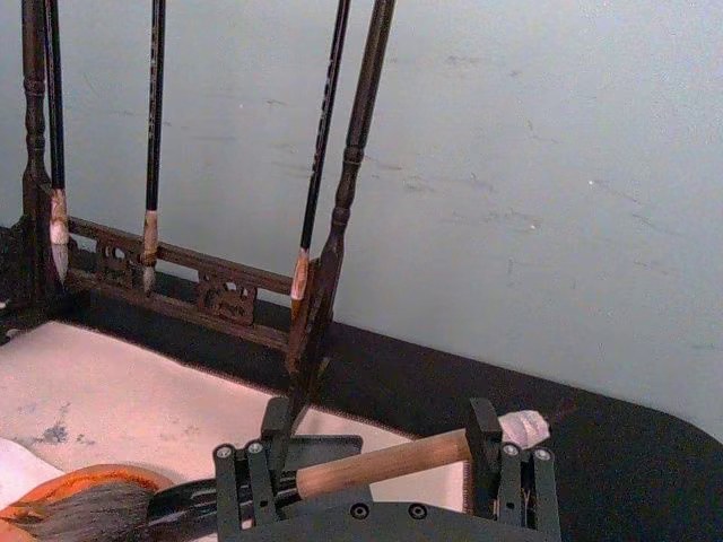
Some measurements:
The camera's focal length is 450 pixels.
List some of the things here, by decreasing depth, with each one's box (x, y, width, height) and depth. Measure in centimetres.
dark wooden brush stand: [0, 0, 394, 409]; 35.6 cm
white felt mat: [0, 323, 463, 187]; 32.0 cm

